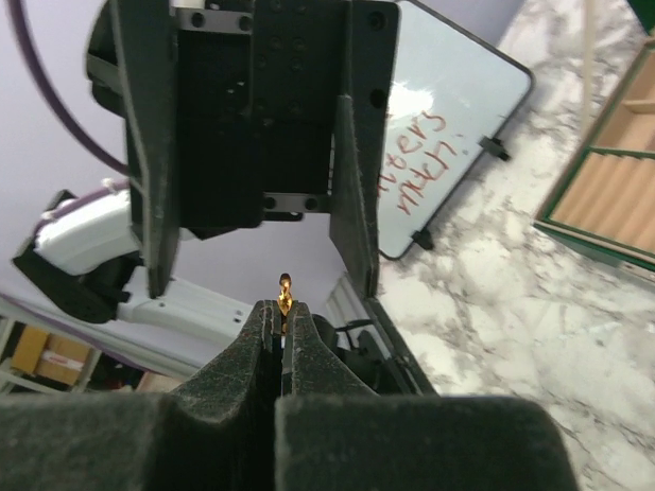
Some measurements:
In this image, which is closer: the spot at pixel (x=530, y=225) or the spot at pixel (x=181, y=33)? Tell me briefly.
The spot at pixel (x=181, y=33) is in front.
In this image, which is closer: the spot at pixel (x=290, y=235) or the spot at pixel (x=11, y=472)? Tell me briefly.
The spot at pixel (x=11, y=472) is in front.
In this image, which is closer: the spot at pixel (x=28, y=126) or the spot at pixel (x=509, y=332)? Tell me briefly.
The spot at pixel (x=509, y=332) is in front.
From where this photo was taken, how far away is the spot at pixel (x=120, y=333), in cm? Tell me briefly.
Depth: 76.4 centimetres.
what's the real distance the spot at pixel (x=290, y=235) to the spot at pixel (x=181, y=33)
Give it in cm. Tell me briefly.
It comes to 64.9 centimetres.
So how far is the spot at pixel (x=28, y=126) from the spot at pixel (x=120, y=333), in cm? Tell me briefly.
36.1 centimetres
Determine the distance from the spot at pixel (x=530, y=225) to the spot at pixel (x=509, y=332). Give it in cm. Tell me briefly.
About 11.8 centimetres.
